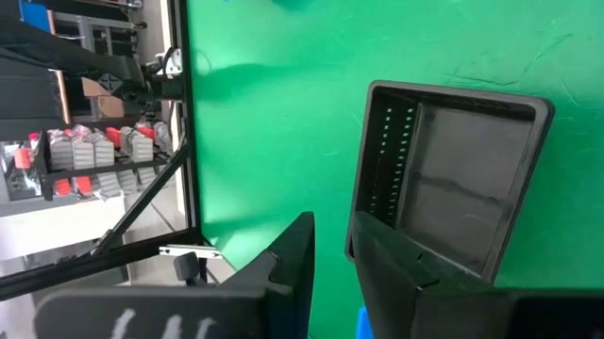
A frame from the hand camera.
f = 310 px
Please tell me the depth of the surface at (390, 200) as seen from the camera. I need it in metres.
0.274 m

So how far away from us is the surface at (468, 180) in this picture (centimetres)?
24.2 cm

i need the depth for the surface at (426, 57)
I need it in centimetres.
26.1 cm

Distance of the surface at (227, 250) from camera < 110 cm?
Yes

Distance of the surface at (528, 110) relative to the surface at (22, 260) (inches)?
185.0 in

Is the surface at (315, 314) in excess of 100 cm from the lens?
No

